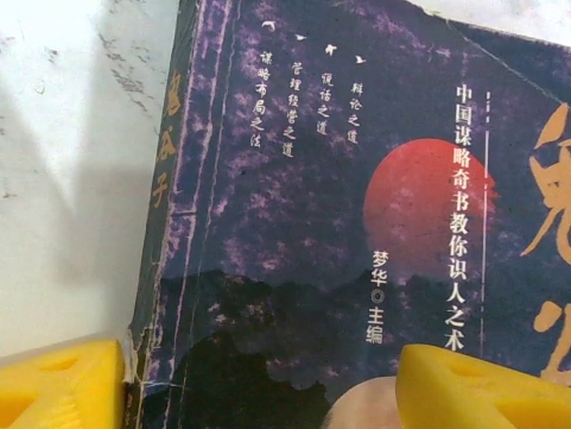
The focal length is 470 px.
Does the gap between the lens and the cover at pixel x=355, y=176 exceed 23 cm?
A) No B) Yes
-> A
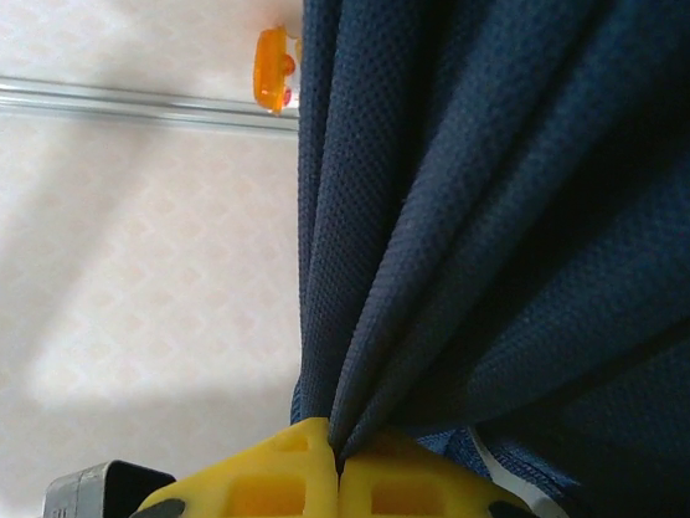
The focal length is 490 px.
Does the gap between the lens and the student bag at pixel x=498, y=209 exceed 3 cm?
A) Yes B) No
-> A
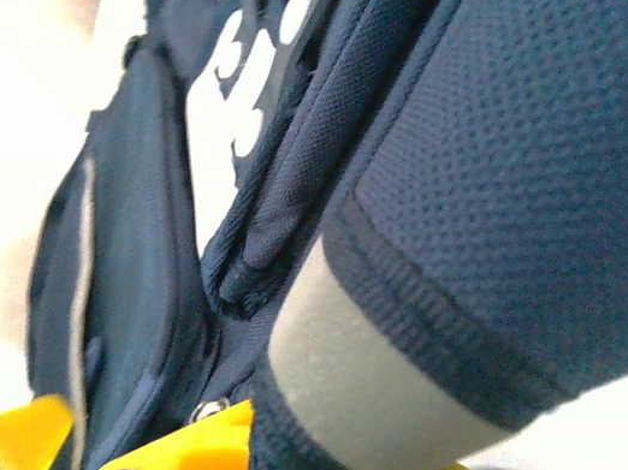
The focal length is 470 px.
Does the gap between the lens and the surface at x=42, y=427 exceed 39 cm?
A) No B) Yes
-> A
